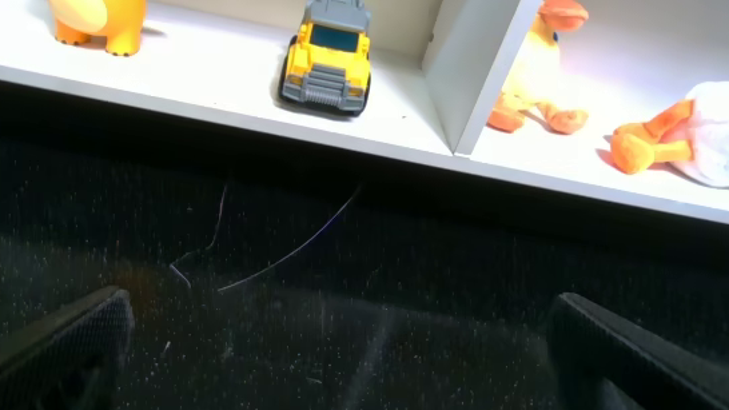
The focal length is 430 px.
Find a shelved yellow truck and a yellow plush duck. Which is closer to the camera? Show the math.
Shelved yellow truck: at (326, 78), depth ≈ 28.0 cm
Yellow plush duck: at (530, 87), depth ≈ 34.5 cm
Depths: 28.0 < 34.5
Closer to the camera: shelved yellow truck
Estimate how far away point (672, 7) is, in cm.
37.5
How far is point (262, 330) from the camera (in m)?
0.272
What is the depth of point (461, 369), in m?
0.276
